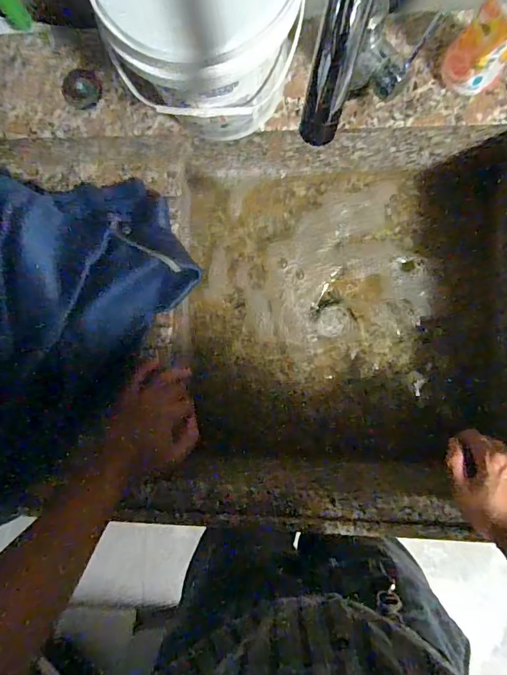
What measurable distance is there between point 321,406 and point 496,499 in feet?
0.983

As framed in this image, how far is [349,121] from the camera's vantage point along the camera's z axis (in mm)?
519

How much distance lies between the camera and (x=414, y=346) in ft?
2.300

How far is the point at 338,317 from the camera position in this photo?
2.280ft

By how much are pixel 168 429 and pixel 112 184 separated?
1.190ft

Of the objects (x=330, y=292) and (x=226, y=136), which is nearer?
(x=226, y=136)

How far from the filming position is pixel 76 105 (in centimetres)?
54.5

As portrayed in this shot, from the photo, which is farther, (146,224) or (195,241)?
(195,241)

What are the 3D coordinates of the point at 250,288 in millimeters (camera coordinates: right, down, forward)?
(-5, -79, 722)

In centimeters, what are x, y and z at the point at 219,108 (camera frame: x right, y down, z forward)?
(-3.3, -22.7, 44.1)

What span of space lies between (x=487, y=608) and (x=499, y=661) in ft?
0.437

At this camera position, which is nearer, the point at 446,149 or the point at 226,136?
the point at 226,136

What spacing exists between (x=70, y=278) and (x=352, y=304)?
0.427 metres

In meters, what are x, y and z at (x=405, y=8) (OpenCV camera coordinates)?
(0.171, -0.371, 0.501)

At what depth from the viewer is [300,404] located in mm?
724

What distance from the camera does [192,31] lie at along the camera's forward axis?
1.136 feet

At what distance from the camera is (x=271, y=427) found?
28.90 inches

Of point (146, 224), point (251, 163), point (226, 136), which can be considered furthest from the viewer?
point (251, 163)

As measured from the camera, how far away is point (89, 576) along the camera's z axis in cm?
128.9

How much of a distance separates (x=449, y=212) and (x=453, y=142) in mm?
116

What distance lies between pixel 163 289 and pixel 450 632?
1.847 feet

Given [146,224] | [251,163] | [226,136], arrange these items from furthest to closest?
[251,163]
[146,224]
[226,136]

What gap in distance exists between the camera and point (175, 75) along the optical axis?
37.7cm
